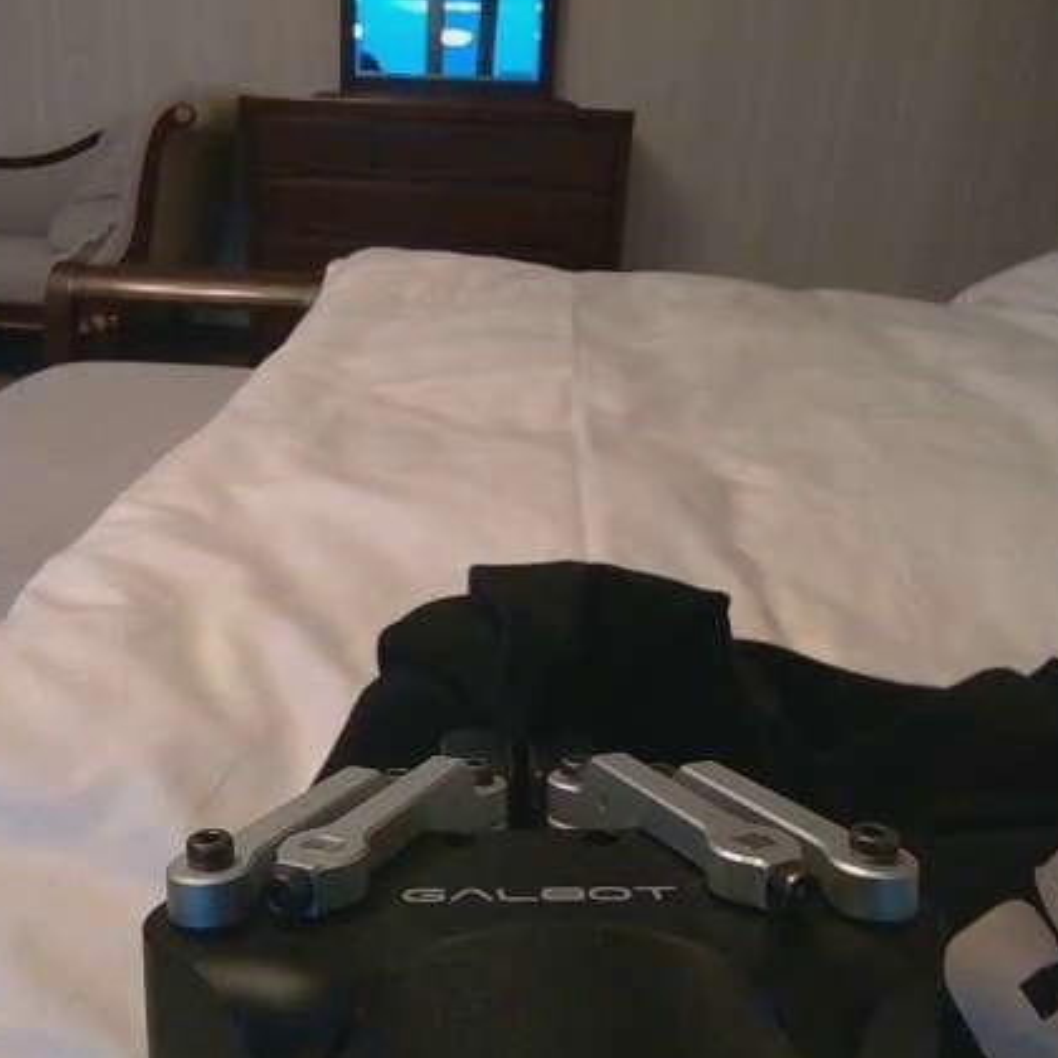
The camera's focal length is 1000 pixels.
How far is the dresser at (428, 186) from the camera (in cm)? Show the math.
Real size: about 109.3 cm
Edges: (246, 183), (624, 190)
Size in the image = sqrt((624 - 246)^2 + (190 - 183)^2) = 378 px
Depth = focal length * real size / size in the image = 1000 * 109.3 / 378 = 289.2 cm
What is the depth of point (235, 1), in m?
3.123
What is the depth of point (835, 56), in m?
3.103
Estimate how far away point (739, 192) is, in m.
3.263
